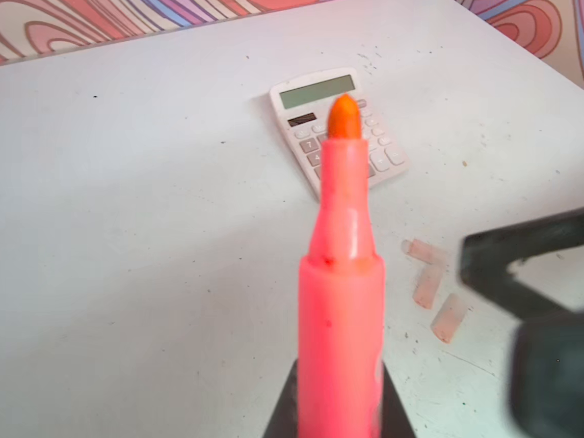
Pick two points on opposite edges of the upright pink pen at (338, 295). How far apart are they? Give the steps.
True size ≈ 1.4 cm
Opposite edges: (298, 295), (384, 296)
Apparent size = √((384 - 298)² + (296 - 295)²) = 86 px
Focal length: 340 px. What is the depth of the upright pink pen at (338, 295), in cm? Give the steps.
Distance from the camera = focal length × true size / apparent size = 340 × 1.4 / 86 = 5.5 cm
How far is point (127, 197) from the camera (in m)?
0.33
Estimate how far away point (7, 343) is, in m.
0.24
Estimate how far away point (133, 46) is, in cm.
45.8
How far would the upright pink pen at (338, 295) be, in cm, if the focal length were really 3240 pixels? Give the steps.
Distance from the camera = focal length × true size / apparent size = 3240 × 1.4 / 86 = 52.7 cm
